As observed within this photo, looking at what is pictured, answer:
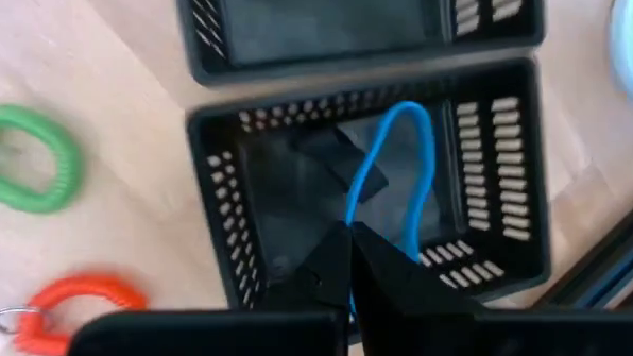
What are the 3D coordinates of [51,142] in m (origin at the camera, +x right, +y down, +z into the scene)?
(-0.126, -0.017, 0.163)

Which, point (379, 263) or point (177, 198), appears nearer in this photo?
point (379, 263)

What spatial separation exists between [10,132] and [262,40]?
0.420ft

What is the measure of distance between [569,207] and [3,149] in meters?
0.333

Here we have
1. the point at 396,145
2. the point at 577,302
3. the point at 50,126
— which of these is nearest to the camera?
the point at 50,126

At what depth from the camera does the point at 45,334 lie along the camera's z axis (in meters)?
0.173

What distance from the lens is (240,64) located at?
0.588ft

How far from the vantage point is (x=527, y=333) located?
0.112 ft

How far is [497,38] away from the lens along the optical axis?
0.180 metres

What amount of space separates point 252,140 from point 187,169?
0.037 metres

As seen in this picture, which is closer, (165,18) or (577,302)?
(165,18)

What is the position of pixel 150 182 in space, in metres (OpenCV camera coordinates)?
(-0.086, 0.002, 0.179)

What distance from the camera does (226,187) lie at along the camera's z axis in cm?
15.5

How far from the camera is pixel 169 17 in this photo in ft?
0.563

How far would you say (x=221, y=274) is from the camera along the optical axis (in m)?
0.140

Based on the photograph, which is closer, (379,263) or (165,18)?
(379,263)

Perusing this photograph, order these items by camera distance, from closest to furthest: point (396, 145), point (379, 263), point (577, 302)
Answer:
point (379, 263), point (396, 145), point (577, 302)

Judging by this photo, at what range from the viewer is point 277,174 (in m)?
0.189

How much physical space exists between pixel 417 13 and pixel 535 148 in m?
0.097

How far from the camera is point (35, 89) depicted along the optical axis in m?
0.164

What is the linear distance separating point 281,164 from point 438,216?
0.101 metres

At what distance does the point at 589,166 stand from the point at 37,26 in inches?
13.10

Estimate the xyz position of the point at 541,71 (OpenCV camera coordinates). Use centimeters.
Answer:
(14.4, -6.8, 21.8)
